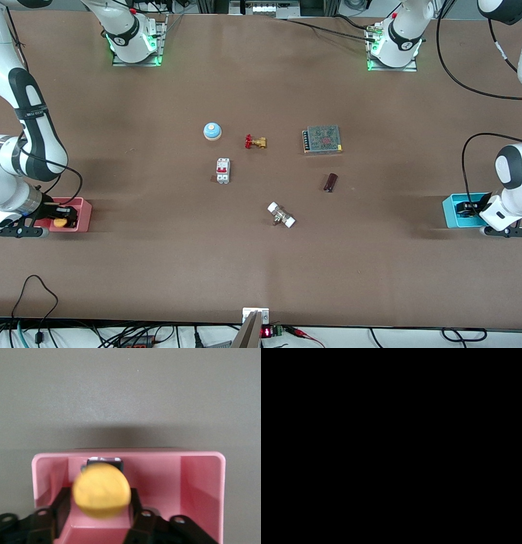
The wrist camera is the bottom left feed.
Q: How far is the yellow button @ [102, 490] from the end of the gripper fingers?
Options: 60 millimetres | 41 millimetres
A: 41 millimetres
Q: Does the end effector have to travel left to line up with the pink box @ [195, 478]?
Options: Yes | No
A: No
Q: Along the line the hand is pointing, how far ahead of the fingertips does the pink box @ [195, 478] lie? In mm, please.
A: 11 millimetres
